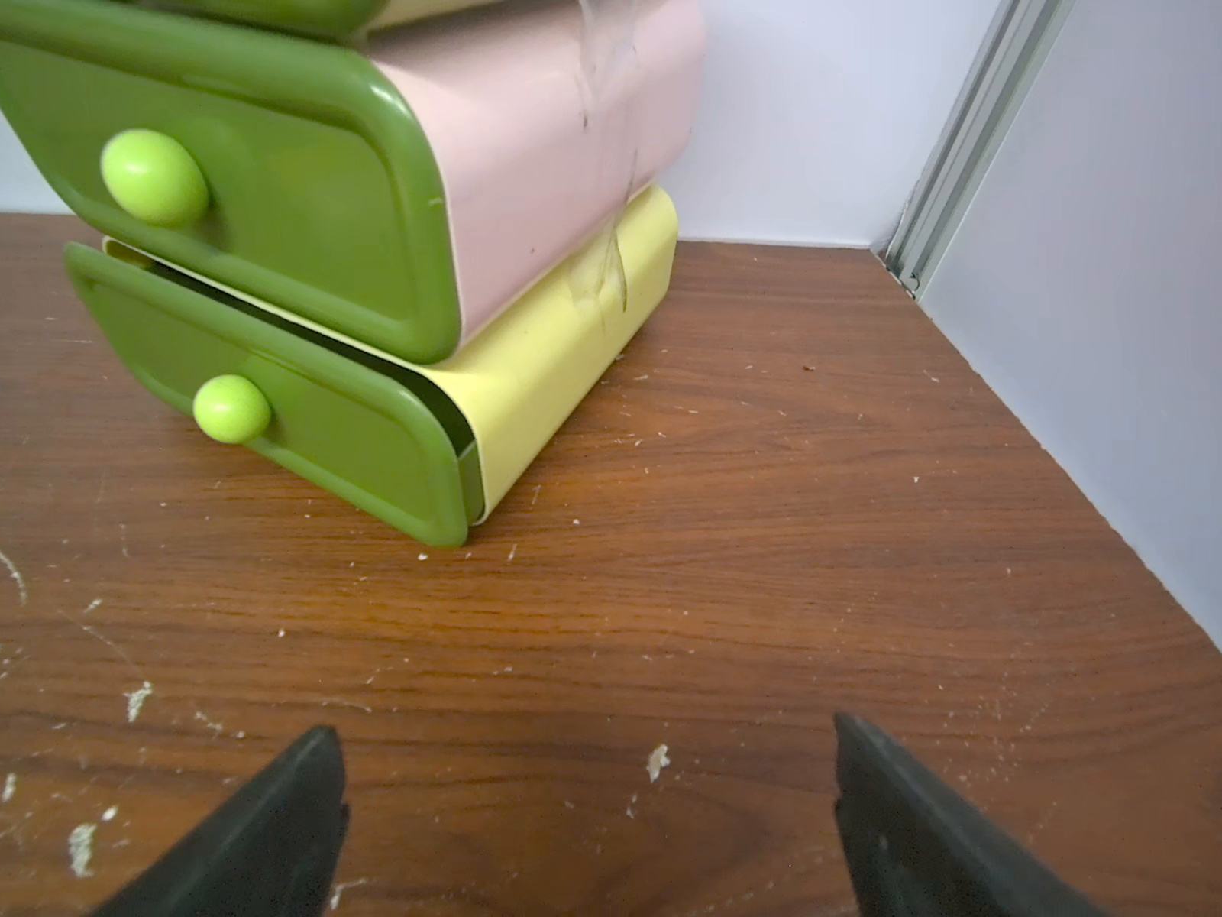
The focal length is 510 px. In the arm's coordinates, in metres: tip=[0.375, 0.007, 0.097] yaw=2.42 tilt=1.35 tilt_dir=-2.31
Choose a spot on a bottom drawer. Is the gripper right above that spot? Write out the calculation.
Bottom drawer: pixel (415, 441)
Going straight down, the gripper lands at: (554, 878)
Error right in the picture ≈ -0.052 m
Error up in the picture ≈ 0.094 m
Picture right, in the arm's axes = (cos(yaw), sin(yaw)) = (cos(2.42), sin(2.42)) = (-0.751, 0.661)
Picture up, in the arm's axes = (-sin(yaw), cos(yaw)) = (-0.661, -0.751)
Move = error right * picture right + error up * picture up = -0.052 * (-0.751, 0.661) + 0.094 * (-0.661, -0.751) = (-0.023, -0.105) m
New position = tip + move = (0.375, 0.007) + (-0.023, -0.105) = (0.352, -0.098) m
Distance to move = sqrt((-0.023)^2 + (-0.105)^2) = 0.107 m
Lined up (within 0.02 m)? 0.107 >= 0.02, so no
